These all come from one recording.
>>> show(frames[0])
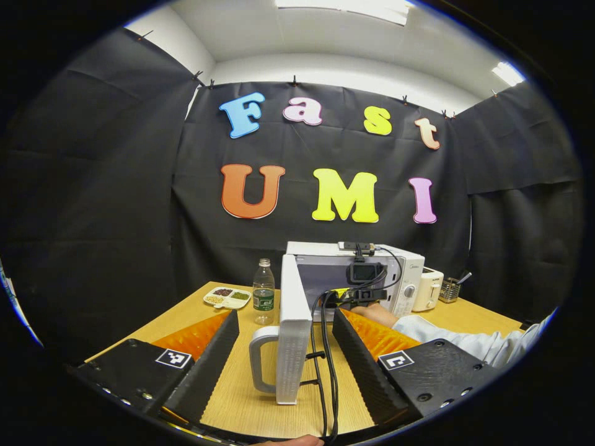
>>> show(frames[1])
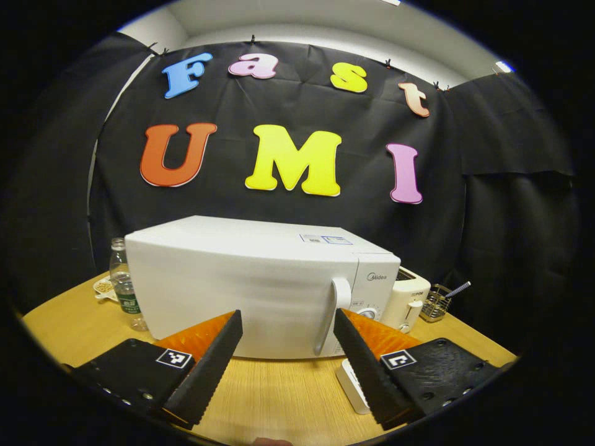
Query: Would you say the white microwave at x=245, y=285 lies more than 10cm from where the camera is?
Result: yes
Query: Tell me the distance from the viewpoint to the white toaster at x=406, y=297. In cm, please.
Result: 33.2cm
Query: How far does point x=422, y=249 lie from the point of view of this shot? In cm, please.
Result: 79.0cm
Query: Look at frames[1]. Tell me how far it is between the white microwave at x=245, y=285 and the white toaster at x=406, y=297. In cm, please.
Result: 31.6cm
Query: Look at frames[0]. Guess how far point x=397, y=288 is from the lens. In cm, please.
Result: 50.6cm
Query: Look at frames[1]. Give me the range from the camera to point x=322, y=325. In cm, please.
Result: 26.1cm
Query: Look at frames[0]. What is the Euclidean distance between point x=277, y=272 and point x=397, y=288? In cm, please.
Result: 57.7cm
